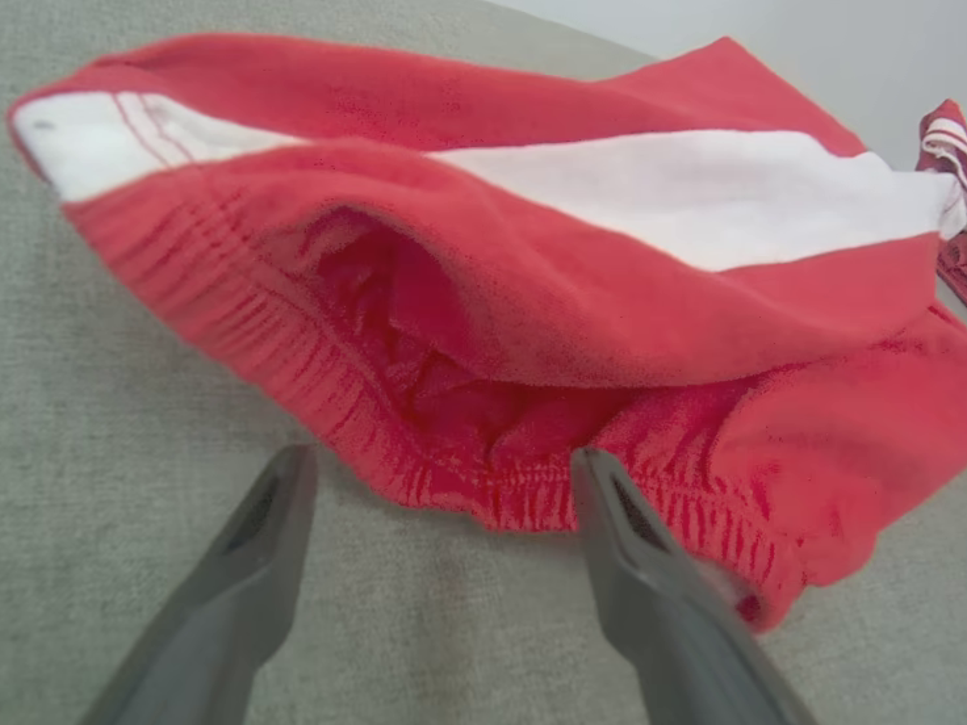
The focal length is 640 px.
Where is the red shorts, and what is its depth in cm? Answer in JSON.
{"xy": [577, 317], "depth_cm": 11.2}
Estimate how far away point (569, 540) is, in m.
0.16
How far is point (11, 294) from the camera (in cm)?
13.0
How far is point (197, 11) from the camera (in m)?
0.22
